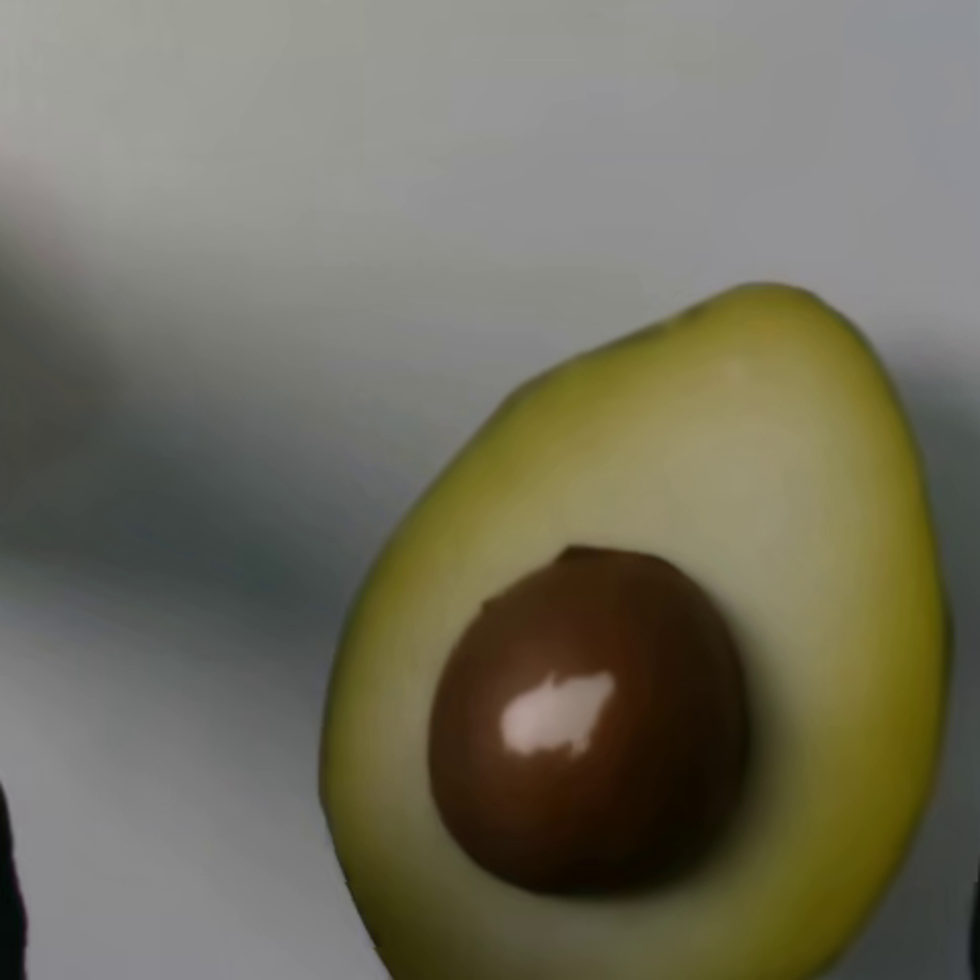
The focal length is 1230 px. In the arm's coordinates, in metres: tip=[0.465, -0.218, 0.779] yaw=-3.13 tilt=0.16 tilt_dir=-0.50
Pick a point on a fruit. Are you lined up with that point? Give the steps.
Fruit: at (633, 719)
Spot straight below the gripper: (509, 748)
Offset right in the picture ~ 0.013 m
Offset up in the picture ~ 0.004 m
Picture right, in the arm's axes = (cos(yaw), sin(yaw)) = (cos(-3.13), sin(-3.13)) = (-1.000, -0.012)
Picture up, in the arm's axes = (-sin(yaw), cos(yaw)) = (0.012, -1.000)
Move = offset right * picture right + offset up * picture up = 0.013 * (-1.000, -0.012) + 0.004 * (0.012, -1.000) = (-0.013, -0.004) m
New position = tip + move = (0.465, -0.218) + (-0.013, -0.004) = (0.452, -0.222) m
Length of the move = sqrt((-0.013)**2 + (-0.004)**2) = 0.014 m
Lined up (within 0.02 m)? 0.014 < 0.02, so yes
